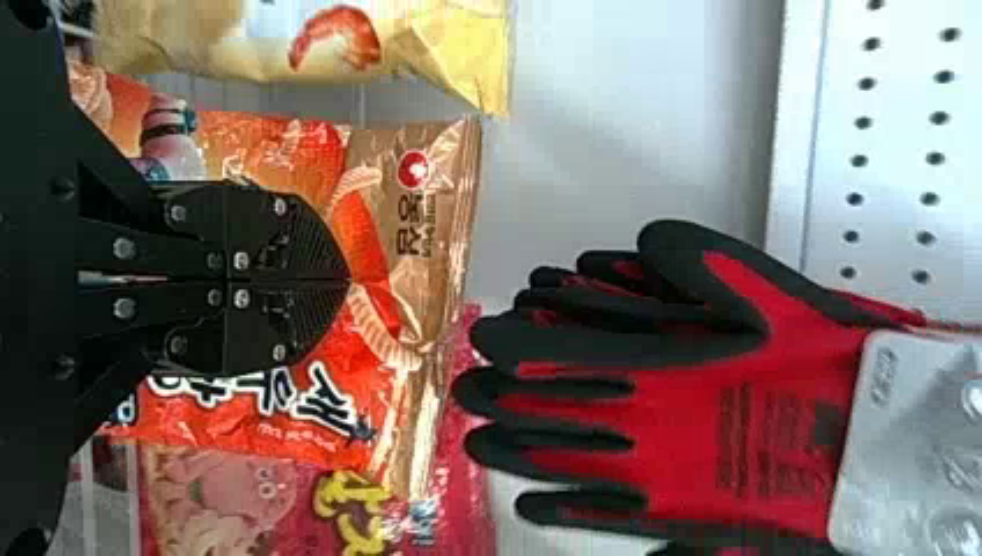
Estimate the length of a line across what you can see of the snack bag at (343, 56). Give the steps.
Physical span ≈ 22.1 cm
Edge pixels: (96, 56), (510, 56)
Span in pixels = 510 − 96 = 414 px
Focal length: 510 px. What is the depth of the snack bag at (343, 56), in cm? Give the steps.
Distance = focal length × physical span / span in pixels = 510 × 22.1 / 414 = 27.2 cm
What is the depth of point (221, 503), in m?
0.30
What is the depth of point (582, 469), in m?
0.20
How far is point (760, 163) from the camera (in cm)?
25.2
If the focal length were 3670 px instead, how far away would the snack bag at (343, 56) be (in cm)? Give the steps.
Distance = focal length × physical span / span in pixels = 3670 × 22.1 / 414 = 195.9 cm
